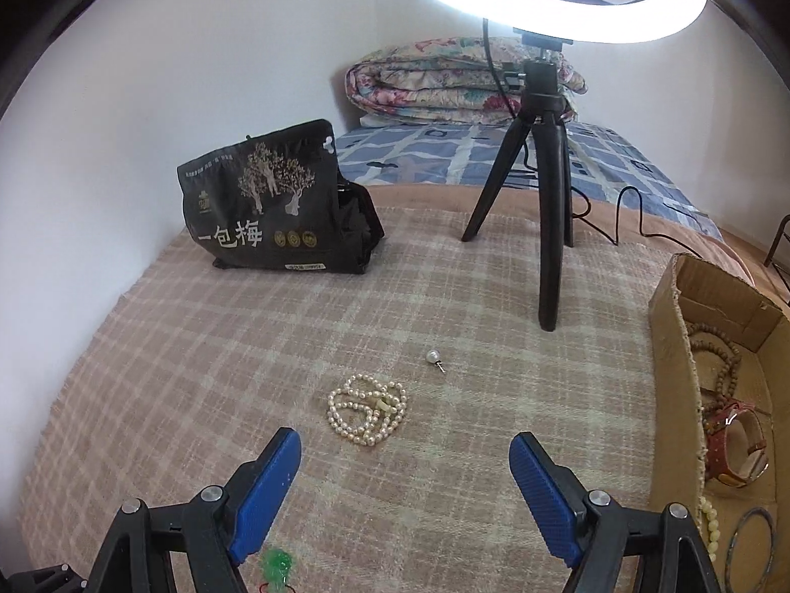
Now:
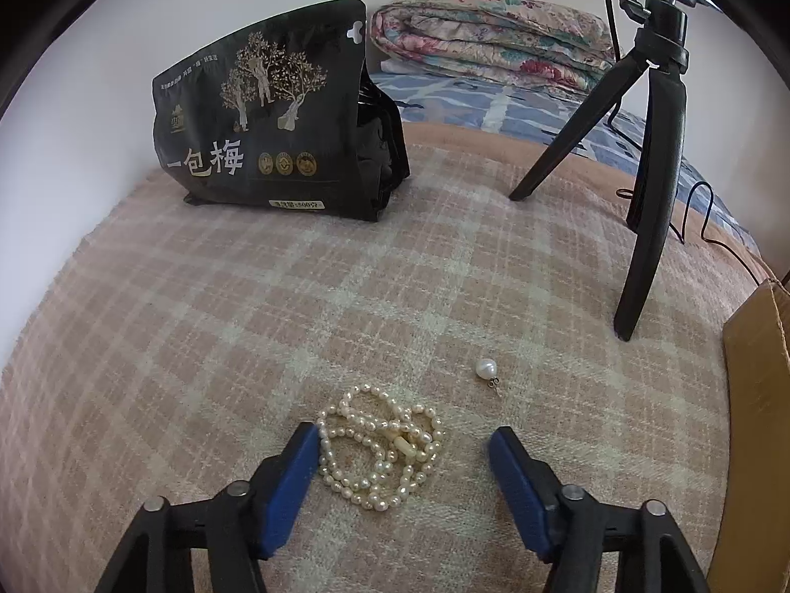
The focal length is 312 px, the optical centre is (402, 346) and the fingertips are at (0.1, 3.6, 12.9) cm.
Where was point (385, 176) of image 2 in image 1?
[365, 239]
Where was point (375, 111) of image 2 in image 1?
[352, 193]
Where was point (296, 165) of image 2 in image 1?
[302, 240]
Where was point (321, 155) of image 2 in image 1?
[318, 232]
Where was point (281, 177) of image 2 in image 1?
[292, 248]
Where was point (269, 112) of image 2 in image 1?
[278, 201]
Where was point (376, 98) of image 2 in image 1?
[350, 186]
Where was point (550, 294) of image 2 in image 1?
[483, 307]
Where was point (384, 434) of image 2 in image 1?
[370, 400]
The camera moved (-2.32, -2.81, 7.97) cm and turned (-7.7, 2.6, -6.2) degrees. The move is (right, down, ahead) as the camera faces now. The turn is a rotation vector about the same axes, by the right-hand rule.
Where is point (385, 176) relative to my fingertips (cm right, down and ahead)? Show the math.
Match in image 1: (365, 239)
Lens distortion: large, but it mostly cancels out here
Without the rotation = (365, 239) rotated by (7.7, -2.6, 6.2) degrees = (363, 184)
Disparity in x = 363 − 385 = -22 px
Pixels from centre = 363 − 402 = -39 px
Depth = (focal length × move right − pixels from centre × move ahead) ÷ disparity = (312 × (-2.32) − (-39) × 7.97) ÷ (-22) = (-723.84 − (-310.83)) ÷ (-22) = -413.01 ÷ (-22) = 18.8 cm
Right of the camera ≈ -1.1 cm
Down from the camera ≈ -11.5 cm
From the fingertips = (right, down, depth) − fingertips = (-1.1, -11.5, 18.8) − (0.1, 3.6, 12.9) = (-1.2, -15.1, 5.9) cm
Between the fingers? no
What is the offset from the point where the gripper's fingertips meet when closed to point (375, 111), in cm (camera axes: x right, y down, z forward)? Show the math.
Match in image 1: (352, 193)
Lens distortion: large, but it mostly cancels out here
Without the rotation = (352, 193) rotated by (7.7, -2.6, 6.2) degrees = (353, 130)
Disparity in x = 353 − 375 = -22 px
Pixels from centre = 353 − 402 = -49 px
Depth = (focal length × move right − pixels from centre × move ahead) ÷ disparity = (312 × (-2.32) − (-49) × 7.97) ÷ (-22) = (-723.84 − (-390.53)) ÷ (-22) = -333.31 ÷ (-22) = 15.2 cm
Right of the camera ≈ -1.6 cm
Down from the camera ≈ -14.6 cm
From the fingertips = (right, down, depth) − fingertips = (-1.6, -14.6, 15.2) − (0.1, 3.6, 12.9) = (-1.7, -18.2, 2.3) cm
Between the fingers? no
